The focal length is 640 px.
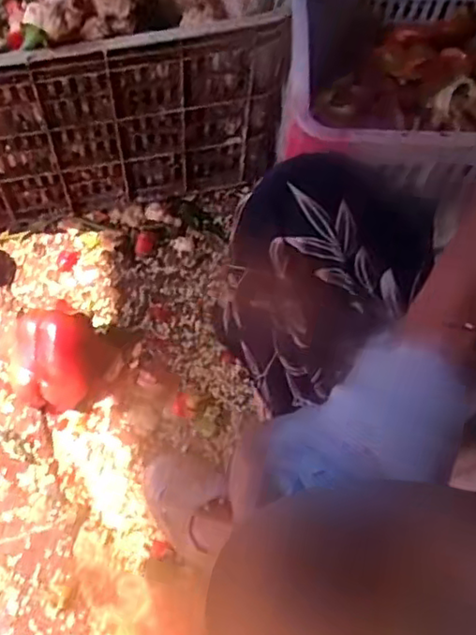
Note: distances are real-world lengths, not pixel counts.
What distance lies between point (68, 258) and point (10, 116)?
0.222 metres

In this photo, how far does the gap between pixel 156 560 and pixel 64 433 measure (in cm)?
18.1

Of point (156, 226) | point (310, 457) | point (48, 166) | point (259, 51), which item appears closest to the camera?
point (310, 457)

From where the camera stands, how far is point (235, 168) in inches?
35.25

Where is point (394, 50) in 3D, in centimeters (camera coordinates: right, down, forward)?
(19.1, -32.8, 78.0)

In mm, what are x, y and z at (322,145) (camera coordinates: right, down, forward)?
(79, -162, 597)

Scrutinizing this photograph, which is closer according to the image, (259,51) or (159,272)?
(259,51)

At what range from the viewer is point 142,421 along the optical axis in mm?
772

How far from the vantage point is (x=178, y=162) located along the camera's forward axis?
33.79 inches

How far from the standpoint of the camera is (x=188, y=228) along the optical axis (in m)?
0.892

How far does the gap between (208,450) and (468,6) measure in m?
0.680

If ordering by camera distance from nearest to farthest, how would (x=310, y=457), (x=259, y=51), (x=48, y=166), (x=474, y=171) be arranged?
(x=310, y=457)
(x=474, y=171)
(x=259, y=51)
(x=48, y=166)

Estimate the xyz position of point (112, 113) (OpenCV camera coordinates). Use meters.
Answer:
(-0.150, -0.244, 0.737)

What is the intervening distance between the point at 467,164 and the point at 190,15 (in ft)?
1.157

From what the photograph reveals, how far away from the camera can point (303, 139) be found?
1.992 ft

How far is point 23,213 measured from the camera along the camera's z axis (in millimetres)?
870

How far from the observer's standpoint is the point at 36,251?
862mm

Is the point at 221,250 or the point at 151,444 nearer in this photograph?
the point at 151,444

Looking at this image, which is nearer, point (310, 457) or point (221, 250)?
point (310, 457)

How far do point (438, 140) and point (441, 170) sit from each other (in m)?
0.029

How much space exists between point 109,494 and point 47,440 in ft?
0.309

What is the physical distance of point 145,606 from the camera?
68.3cm

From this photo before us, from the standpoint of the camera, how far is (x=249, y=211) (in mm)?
474
